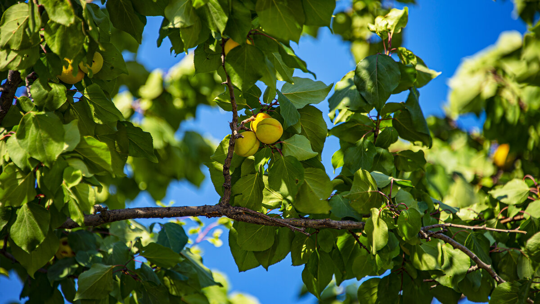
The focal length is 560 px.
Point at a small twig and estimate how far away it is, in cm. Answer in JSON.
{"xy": [471, 228], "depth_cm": 79.2}
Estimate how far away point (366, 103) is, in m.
0.82
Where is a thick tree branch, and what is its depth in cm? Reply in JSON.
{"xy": [211, 212], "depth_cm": 70.9}
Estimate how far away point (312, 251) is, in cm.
80.0
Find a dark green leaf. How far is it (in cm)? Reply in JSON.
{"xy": [377, 79], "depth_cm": 81.0}
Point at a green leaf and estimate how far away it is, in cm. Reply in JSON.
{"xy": [412, 121], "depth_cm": 85.1}
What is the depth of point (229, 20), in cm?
59.8
